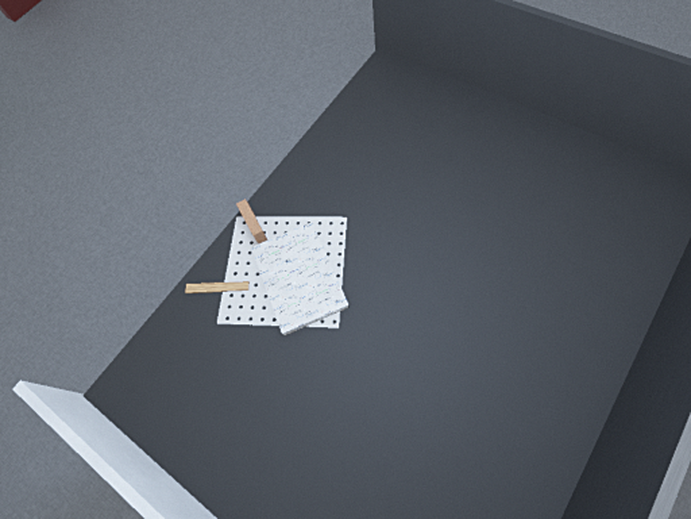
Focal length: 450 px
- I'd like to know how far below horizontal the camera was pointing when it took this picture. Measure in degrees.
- 65 deg
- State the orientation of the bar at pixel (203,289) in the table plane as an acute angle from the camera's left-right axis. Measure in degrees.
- 1 deg
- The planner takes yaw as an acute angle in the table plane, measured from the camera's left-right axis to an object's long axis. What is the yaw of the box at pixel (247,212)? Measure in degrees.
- 61 deg
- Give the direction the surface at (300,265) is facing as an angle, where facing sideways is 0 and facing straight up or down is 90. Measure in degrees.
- 90 deg
